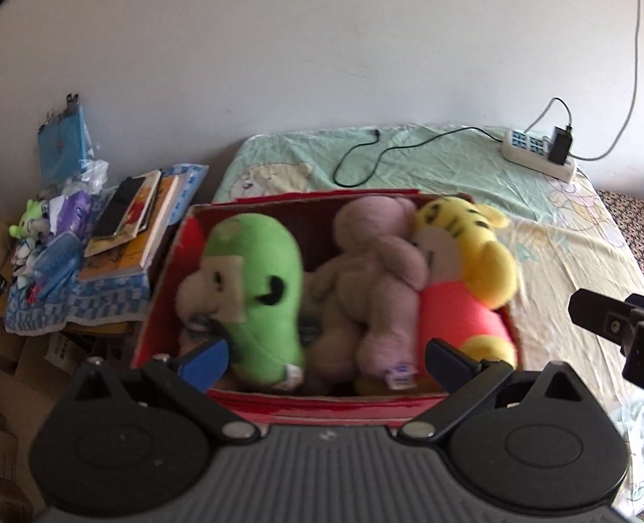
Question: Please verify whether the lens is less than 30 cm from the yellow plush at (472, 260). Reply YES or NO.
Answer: YES

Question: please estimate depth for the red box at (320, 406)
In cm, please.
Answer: approx. 17.8 cm

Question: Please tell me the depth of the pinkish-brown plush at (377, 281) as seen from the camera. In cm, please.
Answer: approx. 21.7 cm

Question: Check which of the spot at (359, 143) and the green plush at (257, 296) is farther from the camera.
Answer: the spot at (359, 143)

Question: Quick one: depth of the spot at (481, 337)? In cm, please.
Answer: approx. 16.2 cm

